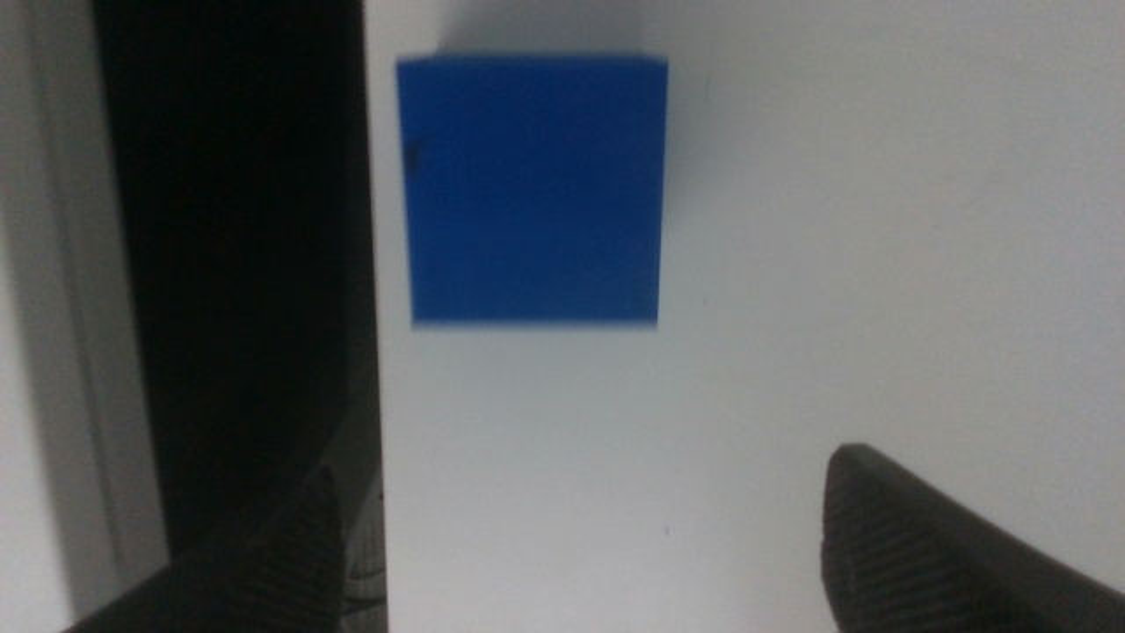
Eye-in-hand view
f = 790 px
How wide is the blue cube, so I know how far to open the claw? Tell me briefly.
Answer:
Looks like 48 mm.
